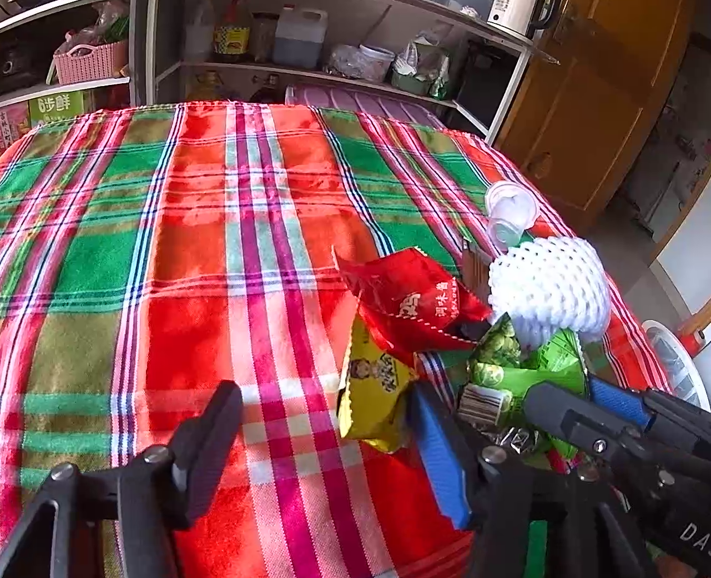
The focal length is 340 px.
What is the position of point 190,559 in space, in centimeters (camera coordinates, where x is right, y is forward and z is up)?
(-5.1, 7.5, -8.8)

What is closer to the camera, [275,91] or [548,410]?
[548,410]

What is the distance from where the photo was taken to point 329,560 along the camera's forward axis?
0.087 metres

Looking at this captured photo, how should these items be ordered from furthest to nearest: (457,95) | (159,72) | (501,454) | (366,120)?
(457,95), (159,72), (366,120), (501,454)

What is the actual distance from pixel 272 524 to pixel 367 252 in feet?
0.470

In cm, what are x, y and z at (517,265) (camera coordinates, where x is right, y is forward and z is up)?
(8.3, 16.1, 1.2)

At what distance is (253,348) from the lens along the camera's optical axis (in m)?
0.133

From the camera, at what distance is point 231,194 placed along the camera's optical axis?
0.197 meters

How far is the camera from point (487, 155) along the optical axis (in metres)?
0.379

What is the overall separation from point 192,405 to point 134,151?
0.694ft

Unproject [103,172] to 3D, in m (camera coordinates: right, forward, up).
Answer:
(-0.178, 0.186, 0.087)

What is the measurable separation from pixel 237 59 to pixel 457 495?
3.941 ft

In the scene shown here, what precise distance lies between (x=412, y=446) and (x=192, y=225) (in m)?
0.157

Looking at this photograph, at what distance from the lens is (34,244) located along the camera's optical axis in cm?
13.1

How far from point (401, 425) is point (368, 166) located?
0.216 meters

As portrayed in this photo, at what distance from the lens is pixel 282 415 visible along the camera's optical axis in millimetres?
117

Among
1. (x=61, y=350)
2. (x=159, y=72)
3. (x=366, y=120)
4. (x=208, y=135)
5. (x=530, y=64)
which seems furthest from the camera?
(x=530, y=64)

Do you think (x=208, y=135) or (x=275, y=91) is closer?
(x=208, y=135)

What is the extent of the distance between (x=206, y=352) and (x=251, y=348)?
0.019 meters

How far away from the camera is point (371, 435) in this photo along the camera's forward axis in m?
0.100

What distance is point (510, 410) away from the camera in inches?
4.92

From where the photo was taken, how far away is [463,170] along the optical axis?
0.328 m

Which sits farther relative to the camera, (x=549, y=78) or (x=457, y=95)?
(x=457, y=95)
